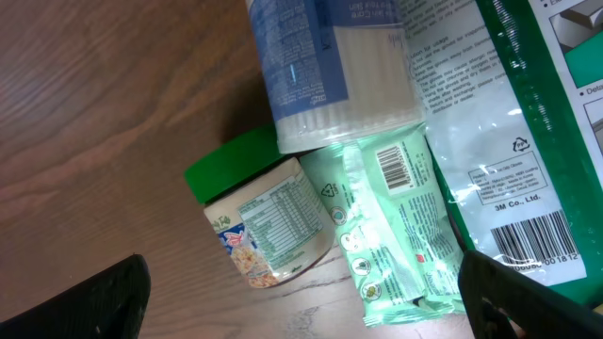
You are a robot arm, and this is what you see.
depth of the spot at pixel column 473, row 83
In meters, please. 0.167
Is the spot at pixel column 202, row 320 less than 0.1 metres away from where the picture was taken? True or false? False.
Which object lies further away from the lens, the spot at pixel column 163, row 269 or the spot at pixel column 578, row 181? spot at pixel column 163, row 269
